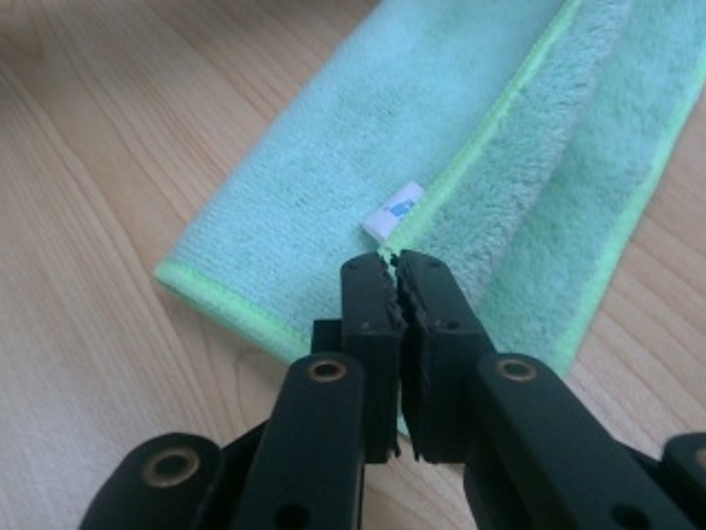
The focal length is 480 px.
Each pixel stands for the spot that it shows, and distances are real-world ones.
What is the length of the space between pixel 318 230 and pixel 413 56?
0.280ft

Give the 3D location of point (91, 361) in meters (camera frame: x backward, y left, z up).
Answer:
(-0.150, 0.083, -0.030)

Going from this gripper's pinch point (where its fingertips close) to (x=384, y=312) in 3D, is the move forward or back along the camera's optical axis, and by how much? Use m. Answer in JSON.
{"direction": "back", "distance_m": 0.029}

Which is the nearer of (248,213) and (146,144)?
(248,213)

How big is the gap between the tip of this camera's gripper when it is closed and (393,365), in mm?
36

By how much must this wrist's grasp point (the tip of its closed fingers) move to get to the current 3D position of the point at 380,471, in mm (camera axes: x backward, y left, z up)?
(-20, 0, -49)

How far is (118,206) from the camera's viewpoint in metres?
0.174

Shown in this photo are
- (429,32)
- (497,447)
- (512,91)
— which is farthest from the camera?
(429,32)

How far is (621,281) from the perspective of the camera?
15.2 cm

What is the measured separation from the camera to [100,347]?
5.96 inches

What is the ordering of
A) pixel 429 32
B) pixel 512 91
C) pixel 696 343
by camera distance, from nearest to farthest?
pixel 696 343
pixel 512 91
pixel 429 32

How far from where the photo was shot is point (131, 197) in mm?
176

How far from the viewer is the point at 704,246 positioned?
0.158m

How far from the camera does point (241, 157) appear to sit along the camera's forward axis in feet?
0.594

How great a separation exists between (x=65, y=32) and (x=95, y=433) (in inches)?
7.29

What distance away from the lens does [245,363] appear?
0.478ft

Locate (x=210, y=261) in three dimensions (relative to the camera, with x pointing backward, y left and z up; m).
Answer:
(-0.148, 0.044, 0.001)

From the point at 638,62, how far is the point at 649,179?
53 mm

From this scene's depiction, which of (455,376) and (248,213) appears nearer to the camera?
(455,376)

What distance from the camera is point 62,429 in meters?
0.141

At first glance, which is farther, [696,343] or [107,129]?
[107,129]

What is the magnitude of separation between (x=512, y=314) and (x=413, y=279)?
2.19 inches

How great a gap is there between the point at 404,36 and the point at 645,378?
0.152m

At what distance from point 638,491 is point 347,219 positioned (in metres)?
0.123

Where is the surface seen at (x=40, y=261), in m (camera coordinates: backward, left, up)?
(-0.166, 0.110, 0.001)

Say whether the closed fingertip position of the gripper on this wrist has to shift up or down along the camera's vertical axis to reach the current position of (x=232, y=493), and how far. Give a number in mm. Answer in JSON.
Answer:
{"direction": "down", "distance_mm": 20}

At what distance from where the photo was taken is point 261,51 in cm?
20.7
